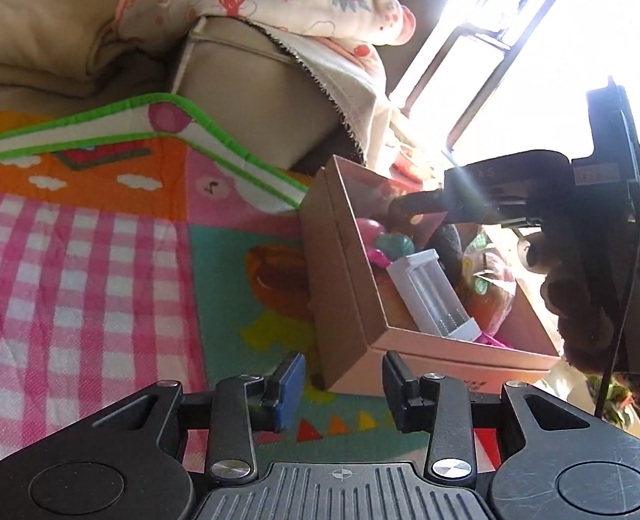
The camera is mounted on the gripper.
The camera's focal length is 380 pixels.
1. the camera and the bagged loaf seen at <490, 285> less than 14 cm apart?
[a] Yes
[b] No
[b]
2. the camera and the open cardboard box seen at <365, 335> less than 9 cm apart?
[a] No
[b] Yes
[a]
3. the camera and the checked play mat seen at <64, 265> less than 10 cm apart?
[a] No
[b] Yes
[a]
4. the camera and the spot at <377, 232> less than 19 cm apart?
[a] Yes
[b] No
[b]
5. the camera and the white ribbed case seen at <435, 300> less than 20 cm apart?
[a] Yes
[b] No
[b]
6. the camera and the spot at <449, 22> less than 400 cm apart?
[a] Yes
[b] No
[a]
